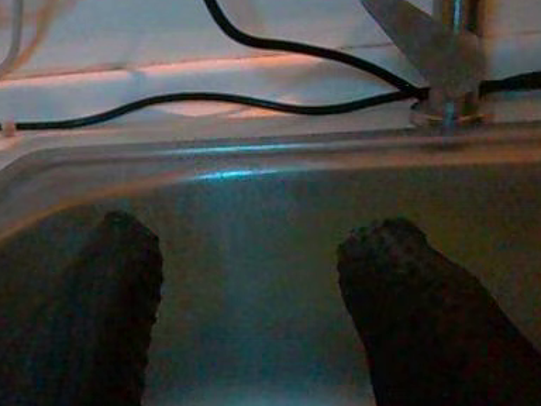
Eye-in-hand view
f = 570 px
> what depth is point x=285, y=61 at
353 millimeters.
> what depth is point x=145, y=278 at
89 millimeters.
> what depth is point x=323, y=174 at
287 millimeters.
> what depth is point x=451, y=10 at
296 millimeters.
> what depth is point x=186, y=158 at
308 millimeters.
> what depth is point x=0, y=403 at
58 millimeters.
> Camera-to-point x=498, y=336 range?
72 millimeters.
> I'm wondering how far point x=323, y=174 is from point x=0, y=403.
238 millimeters.
